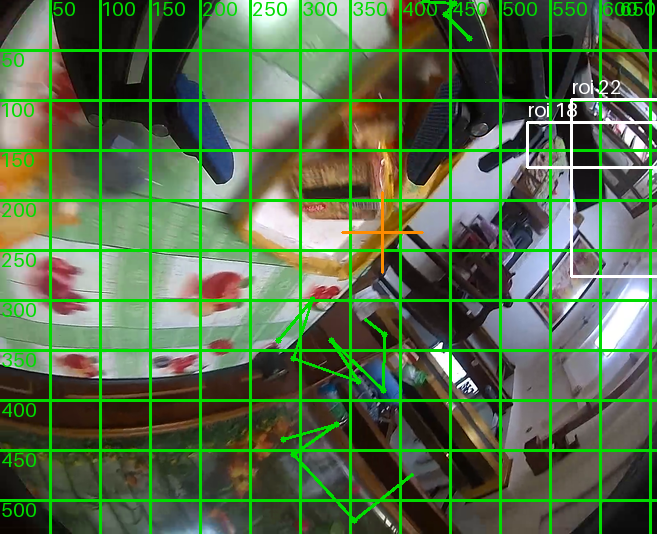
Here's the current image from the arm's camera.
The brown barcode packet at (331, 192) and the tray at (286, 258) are 80 millimetres apart.
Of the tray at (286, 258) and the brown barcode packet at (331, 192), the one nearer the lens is the brown barcode packet.
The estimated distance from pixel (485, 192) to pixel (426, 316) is 2595 millimetres.
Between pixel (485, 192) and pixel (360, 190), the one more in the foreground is pixel (360, 190).
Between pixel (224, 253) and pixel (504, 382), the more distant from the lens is pixel (504, 382).
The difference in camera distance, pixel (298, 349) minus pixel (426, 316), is 315 millimetres.
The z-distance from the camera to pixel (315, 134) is 163 millimetres.
